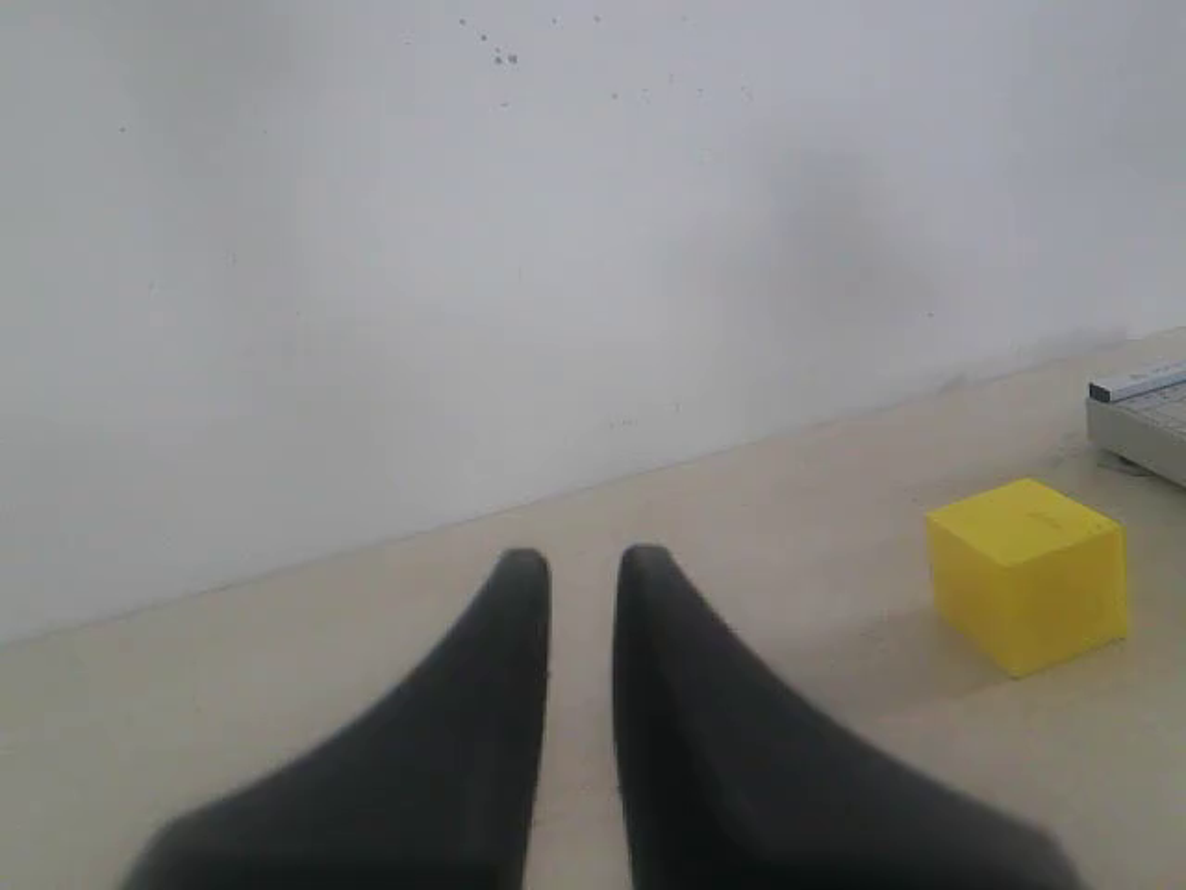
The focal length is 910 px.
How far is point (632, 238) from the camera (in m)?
0.65
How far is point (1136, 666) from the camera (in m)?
0.41
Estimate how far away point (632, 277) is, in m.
0.66
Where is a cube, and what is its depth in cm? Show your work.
Position in the image: (1029, 573)
Opposite edges: (937, 606), (1125, 543)
Size in pixels = √((1125 - 937)² + (606 - 543)²) = 198 px
Real size ≈ 9.1 cm
Depth = focal length × real size / size in pixels = 910 × 9.1 / 198 = 41.8 cm
